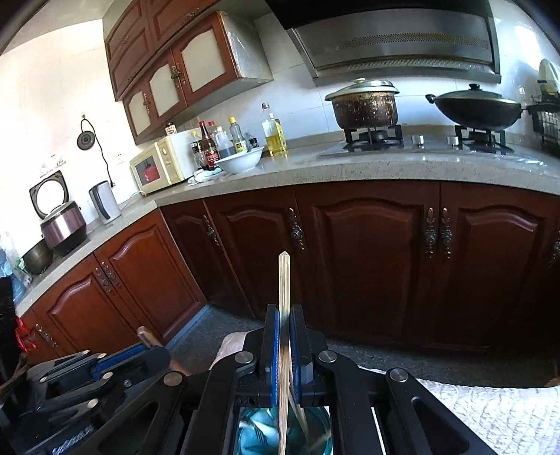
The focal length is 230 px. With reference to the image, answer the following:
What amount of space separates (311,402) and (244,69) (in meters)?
1.08

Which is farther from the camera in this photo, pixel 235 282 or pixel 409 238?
pixel 235 282

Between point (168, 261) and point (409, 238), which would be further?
point (168, 261)

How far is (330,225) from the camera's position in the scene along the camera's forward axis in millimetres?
638

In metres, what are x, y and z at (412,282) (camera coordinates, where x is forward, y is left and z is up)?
(0.579, -0.389, -0.150)

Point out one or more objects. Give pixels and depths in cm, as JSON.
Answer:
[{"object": "pale bamboo chopstick", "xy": [284, 280], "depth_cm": 12.3}]

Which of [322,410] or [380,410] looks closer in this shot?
[380,410]

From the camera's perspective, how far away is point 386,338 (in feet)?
2.40

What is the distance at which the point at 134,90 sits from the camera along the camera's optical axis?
3.589ft

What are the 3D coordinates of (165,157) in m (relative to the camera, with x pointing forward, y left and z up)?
(1.119, 0.627, 0.401)

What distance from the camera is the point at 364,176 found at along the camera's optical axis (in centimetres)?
50.3

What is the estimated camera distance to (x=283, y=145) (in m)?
0.98

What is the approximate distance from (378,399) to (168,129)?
138.8 cm

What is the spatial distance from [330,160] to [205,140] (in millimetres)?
759

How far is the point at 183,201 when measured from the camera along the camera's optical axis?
0.92 metres

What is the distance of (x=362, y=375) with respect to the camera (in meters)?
0.07

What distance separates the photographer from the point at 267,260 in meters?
0.84

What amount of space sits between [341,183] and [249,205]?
326 mm
